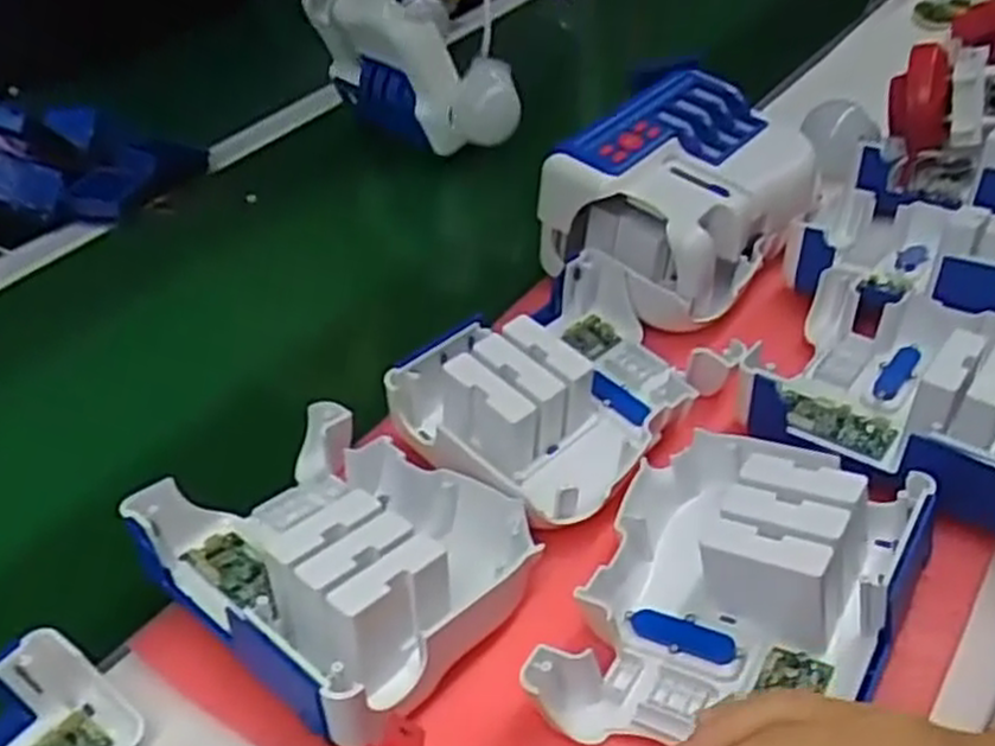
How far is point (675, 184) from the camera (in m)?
0.578
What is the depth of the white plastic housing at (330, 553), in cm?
45.1
